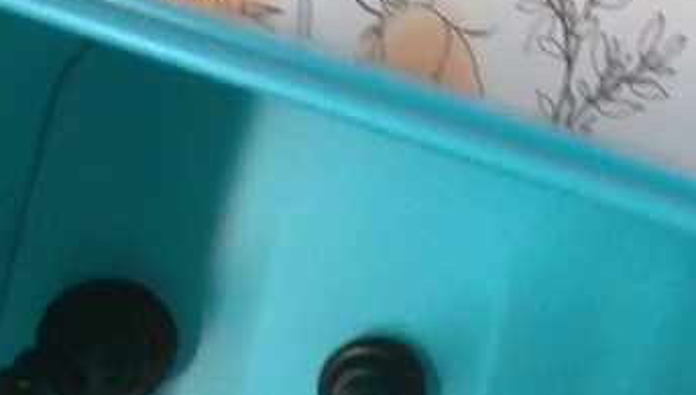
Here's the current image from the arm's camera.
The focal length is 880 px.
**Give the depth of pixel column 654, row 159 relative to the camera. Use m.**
Approx. 0.120 m.

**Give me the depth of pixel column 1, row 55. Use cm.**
Approx. 11.6 cm.

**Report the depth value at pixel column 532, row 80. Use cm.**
Approx. 12.2 cm.

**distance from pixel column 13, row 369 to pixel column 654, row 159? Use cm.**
Approx. 8.7 cm.

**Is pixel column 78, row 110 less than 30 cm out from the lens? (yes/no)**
Yes.

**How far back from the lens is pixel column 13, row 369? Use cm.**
Approx. 11.2 cm.

